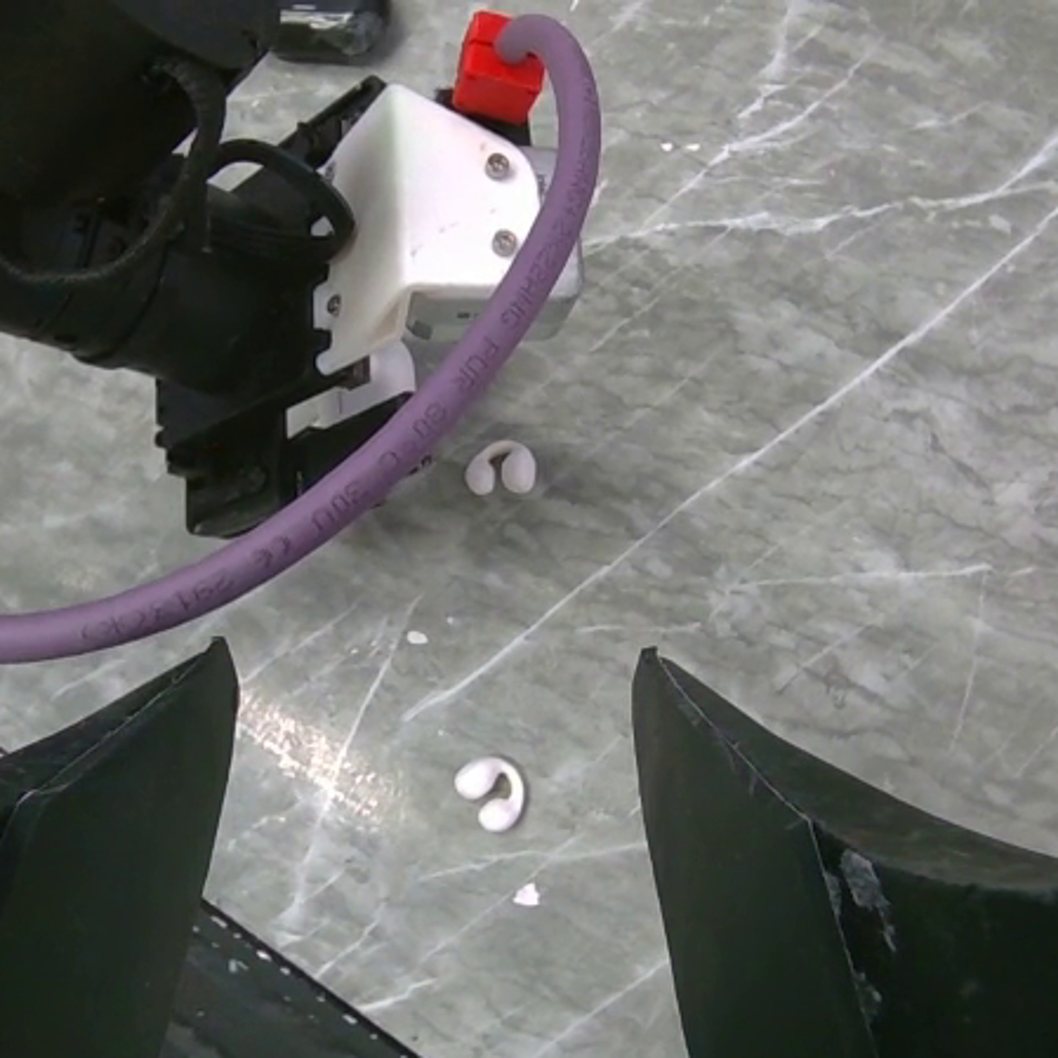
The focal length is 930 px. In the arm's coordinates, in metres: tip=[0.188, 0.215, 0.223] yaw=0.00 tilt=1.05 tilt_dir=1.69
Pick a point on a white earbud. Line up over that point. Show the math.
White earbud: pixel (479, 776)
Spot straight below the gripper: (566, 699)
Error right in the image ≈ -0.032 m
Error up in the image ≈ -0.029 m
Image right, in the arm's axes = (cos(yaw), sin(yaw)) = (cos(0.00), sin(0.00)) = (1.000, 0.000)
Image up, in the arm's axes = (-sin(yaw), cos(yaw)) = (0.000, 1.000)
Move = error right × image right + error up × image up = -0.032 × (1.000, 0.000) + (-0.029) × (0.000, 1.000) = (-0.032, -0.029) m
Target = tip + move = (0.188, 0.215) + (-0.032, -0.029) = (0.156, 0.186) m
Length of the move = √((-0.032)² + (-0.029)²) = 0.043 m
Already lined up (within 0.02 m)? 0.043 ≥ 0.02, so no
